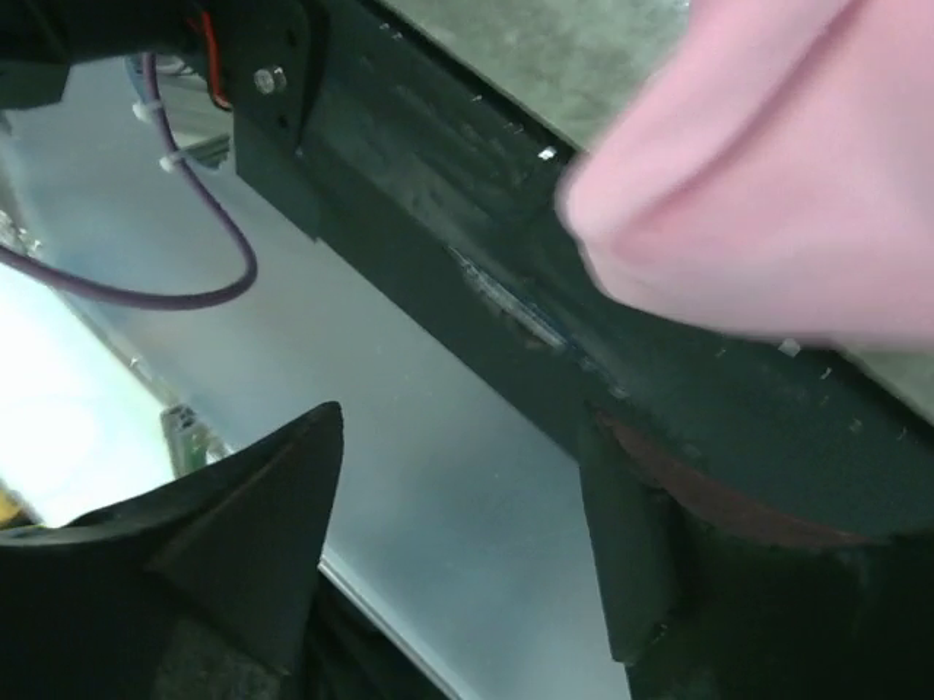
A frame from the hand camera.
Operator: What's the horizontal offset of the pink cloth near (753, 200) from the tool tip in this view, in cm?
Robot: 8.4 cm to the right
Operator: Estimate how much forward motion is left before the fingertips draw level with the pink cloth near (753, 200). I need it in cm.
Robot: 5.7 cm
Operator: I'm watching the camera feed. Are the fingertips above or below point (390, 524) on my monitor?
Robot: above
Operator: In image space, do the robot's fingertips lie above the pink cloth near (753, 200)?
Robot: no
